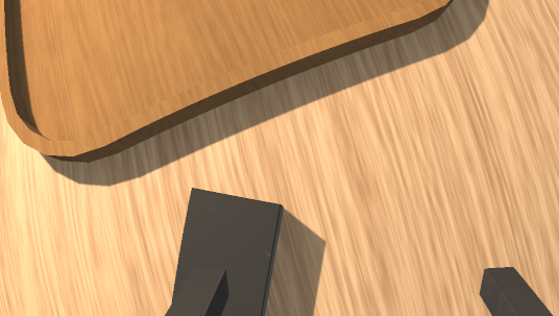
1. please estimate depth for the block at (248, 264)
(in centimetres) No need to be exact.
16
2. Please report the distance between the lens and the point at (190, 43). (in centimetres) No need to be exact.
19
3. which one closer to camera, the point at (252, 269) or the point at (505, 110)?
point at (252, 269)
